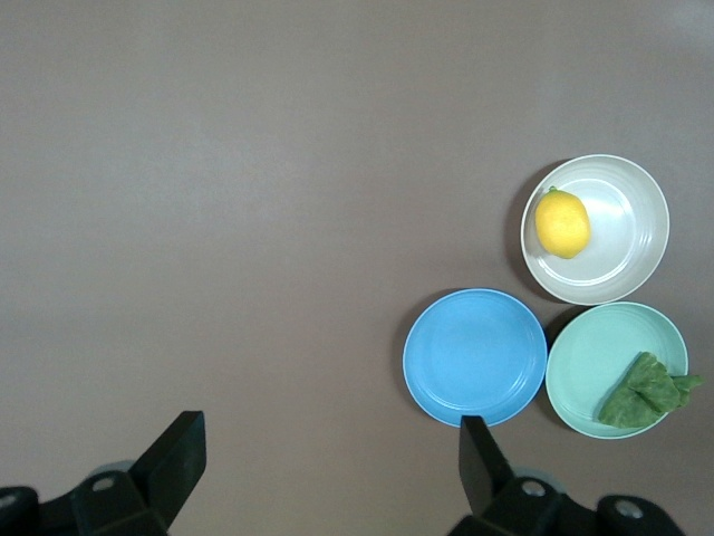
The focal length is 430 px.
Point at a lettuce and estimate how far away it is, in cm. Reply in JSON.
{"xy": [646, 390], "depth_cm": 60.0}
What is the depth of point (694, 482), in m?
0.643
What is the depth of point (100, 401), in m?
0.617
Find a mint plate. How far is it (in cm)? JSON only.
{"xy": [592, 367], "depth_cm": 61.0}
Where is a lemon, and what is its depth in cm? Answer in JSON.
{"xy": [563, 223], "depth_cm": 52.6}
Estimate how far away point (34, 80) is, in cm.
55.6
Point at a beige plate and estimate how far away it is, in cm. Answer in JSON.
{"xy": [626, 268], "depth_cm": 58.5}
